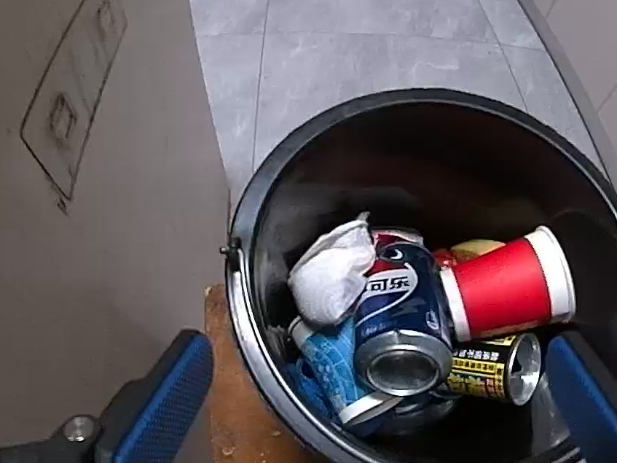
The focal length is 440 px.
For grasp planning: is the width of the red paper cup less than 0.029 m?
No
Which 3D move takes the black bucket seen at (442,162) to the red paper cup seen at (515,288), stated as camera left/right, up/down and forward/back distances? Roughly is fine.
0.04 m right, 0.08 m down, 0.05 m back
